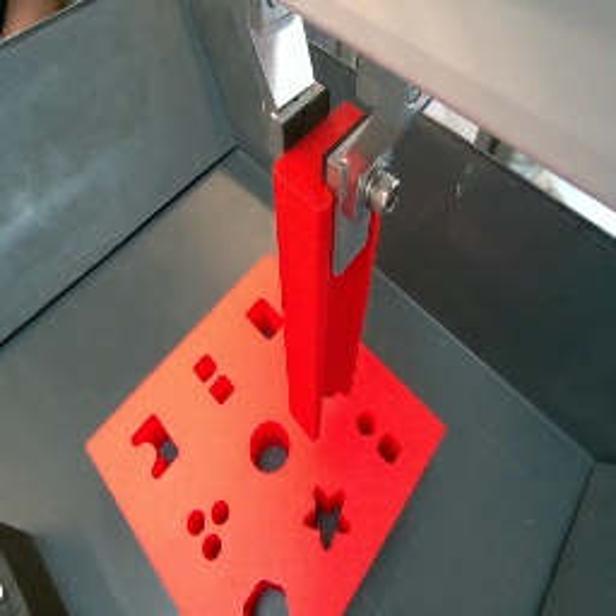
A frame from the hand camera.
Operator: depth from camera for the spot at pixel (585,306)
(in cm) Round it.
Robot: 32
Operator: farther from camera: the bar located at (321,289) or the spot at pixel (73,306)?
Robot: spot at pixel (73,306)
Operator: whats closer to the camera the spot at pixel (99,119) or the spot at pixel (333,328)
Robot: spot at pixel (333,328)
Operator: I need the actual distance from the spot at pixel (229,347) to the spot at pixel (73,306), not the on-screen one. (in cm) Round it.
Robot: 22
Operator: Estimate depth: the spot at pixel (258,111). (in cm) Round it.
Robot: 51
